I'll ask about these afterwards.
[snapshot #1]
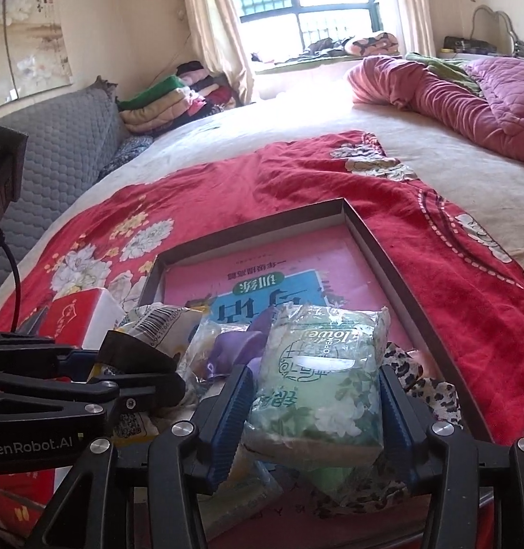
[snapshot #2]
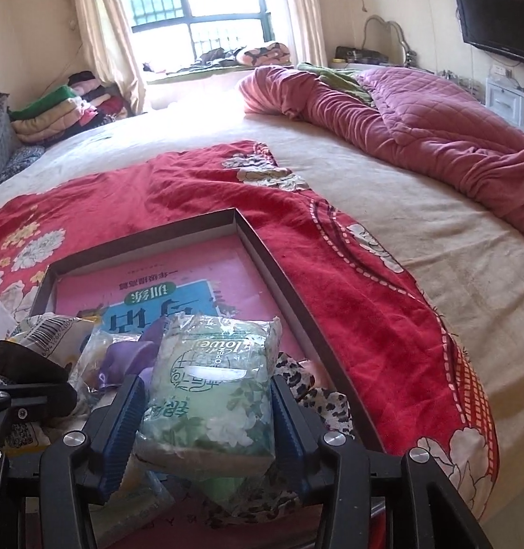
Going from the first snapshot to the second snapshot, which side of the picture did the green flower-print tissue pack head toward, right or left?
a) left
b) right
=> a)
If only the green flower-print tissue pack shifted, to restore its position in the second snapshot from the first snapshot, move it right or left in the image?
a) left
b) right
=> a)
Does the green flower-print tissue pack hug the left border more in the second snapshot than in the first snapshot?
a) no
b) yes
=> b)
